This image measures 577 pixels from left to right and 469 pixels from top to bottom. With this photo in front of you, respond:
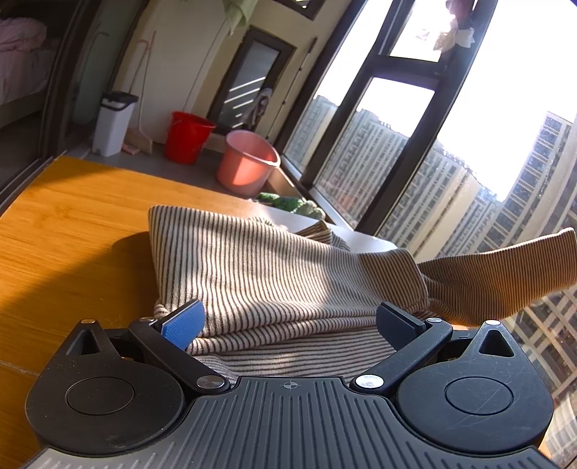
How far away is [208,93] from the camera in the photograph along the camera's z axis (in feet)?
6.243

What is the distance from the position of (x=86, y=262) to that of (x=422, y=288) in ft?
1.026

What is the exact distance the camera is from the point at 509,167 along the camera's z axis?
0.755m

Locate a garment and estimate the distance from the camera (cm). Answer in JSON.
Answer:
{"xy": [274, 274], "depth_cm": 22.3}

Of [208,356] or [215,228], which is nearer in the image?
[208,356]

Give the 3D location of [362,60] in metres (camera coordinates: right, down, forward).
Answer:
(0.491, -1.187, 1.454)

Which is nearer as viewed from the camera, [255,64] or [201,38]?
[201,38]

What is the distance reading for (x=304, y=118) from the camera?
2.157 meters

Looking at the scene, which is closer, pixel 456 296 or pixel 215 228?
pixel 215 228

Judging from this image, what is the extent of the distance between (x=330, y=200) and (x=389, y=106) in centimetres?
69.3

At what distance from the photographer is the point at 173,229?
193 mm

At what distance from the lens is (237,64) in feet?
6.015

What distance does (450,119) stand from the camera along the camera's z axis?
986mm

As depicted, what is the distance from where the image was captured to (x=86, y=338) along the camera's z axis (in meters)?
0.071

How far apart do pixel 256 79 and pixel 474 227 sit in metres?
1.966

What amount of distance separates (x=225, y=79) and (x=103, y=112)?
41.58 inches

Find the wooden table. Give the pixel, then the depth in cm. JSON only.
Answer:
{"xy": [72, 231], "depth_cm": 17.0}

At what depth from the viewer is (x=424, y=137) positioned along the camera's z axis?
1.047 meters

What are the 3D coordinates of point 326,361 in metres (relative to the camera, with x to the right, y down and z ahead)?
(0.028, 0.089, 0.181)
